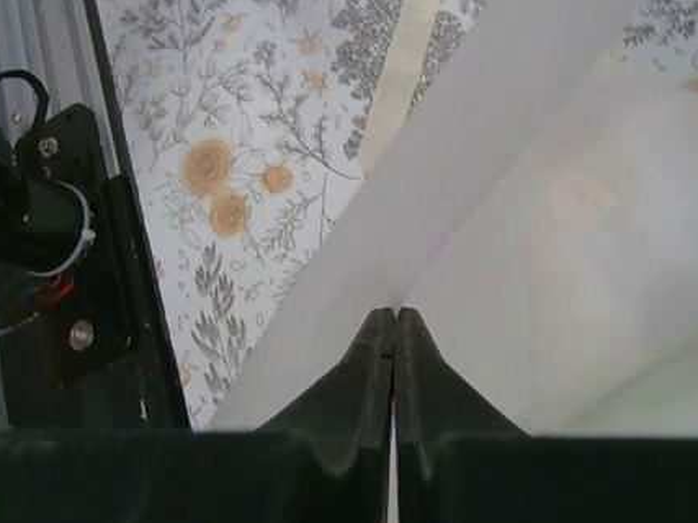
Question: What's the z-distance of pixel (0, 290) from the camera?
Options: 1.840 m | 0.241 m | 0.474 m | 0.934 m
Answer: 0.474 m

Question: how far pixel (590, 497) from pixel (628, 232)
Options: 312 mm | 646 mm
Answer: 312 mm

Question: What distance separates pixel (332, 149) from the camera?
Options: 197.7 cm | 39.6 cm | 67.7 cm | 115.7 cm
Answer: 39.6 cm

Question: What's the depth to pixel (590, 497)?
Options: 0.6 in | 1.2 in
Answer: 1.2 in

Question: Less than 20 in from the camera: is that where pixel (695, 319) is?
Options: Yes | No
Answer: Yes

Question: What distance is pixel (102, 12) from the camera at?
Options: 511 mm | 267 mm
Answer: 511 mm

